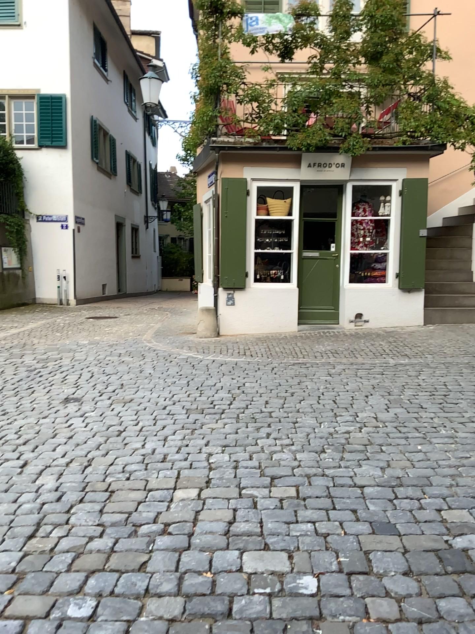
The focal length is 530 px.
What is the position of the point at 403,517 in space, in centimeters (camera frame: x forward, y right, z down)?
(263, 83, 101)

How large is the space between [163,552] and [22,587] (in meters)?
0.59

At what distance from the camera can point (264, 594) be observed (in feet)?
6.79

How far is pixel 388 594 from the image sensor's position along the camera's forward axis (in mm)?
2062

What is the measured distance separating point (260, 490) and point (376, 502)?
0.63 meters

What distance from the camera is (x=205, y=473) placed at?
319 centimetres

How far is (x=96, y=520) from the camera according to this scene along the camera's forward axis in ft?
8.76

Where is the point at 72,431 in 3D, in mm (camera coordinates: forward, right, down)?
(3990, -1266, 878)

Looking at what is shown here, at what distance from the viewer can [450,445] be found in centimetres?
353

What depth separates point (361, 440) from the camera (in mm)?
3666

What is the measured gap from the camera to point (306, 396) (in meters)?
4.79

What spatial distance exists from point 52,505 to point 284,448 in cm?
151

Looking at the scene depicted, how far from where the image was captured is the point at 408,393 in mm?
4781

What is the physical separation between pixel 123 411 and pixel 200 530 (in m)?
2.07

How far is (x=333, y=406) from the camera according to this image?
4.48 meters

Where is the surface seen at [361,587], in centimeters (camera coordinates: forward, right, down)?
(211, 49, 109)
